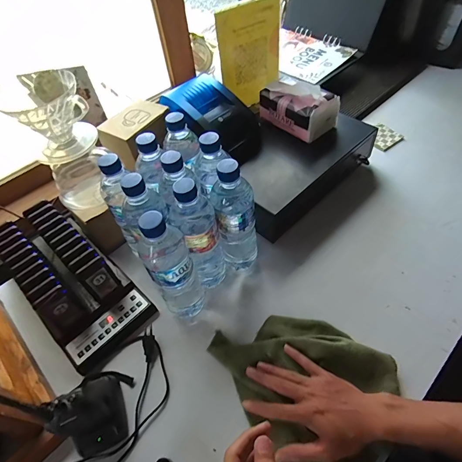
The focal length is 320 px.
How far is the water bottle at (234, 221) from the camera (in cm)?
51.7
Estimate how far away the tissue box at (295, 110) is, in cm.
65.7
